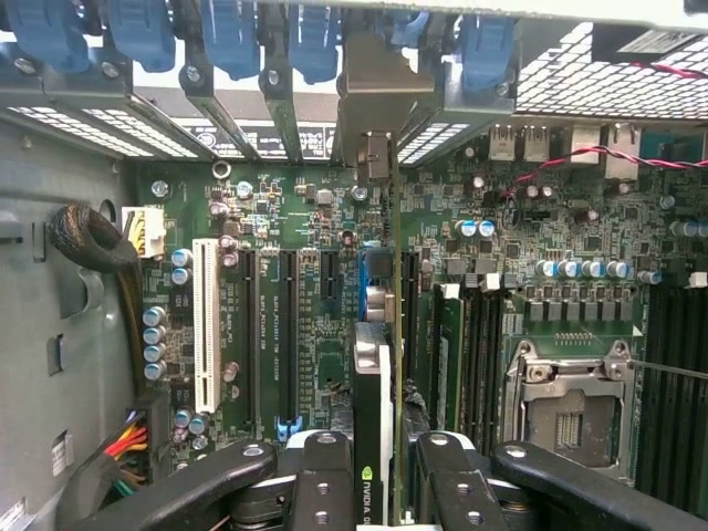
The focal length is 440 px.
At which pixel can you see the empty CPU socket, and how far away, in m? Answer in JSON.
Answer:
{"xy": [569, 404], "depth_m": 0.242}

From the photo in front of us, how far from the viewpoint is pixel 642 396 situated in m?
0.248

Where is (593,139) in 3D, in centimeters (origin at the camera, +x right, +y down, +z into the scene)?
(11.4, -6.2, 20.4)

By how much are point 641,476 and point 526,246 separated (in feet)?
0.502

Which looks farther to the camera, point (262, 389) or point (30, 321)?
point (262, 389)

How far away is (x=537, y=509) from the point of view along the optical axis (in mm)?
92

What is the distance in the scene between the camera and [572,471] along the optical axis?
9.0 cm

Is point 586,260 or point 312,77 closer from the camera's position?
point 312,77

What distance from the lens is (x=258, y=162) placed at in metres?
0.219

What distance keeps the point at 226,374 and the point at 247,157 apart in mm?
107

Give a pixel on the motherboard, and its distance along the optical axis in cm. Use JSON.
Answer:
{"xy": [321, 332], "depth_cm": 23.0}

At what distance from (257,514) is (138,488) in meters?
0.144

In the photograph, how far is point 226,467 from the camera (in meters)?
0.088

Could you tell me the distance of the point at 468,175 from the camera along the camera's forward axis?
22.8 cm

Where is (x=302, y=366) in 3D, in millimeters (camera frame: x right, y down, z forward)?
(-27, 51, 231)

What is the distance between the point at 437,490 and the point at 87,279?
0.157 metres

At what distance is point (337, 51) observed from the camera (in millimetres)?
109

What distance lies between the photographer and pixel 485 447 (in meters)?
0.239

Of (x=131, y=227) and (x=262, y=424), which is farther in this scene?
(x=262, y=424)

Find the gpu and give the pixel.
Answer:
(375,376)
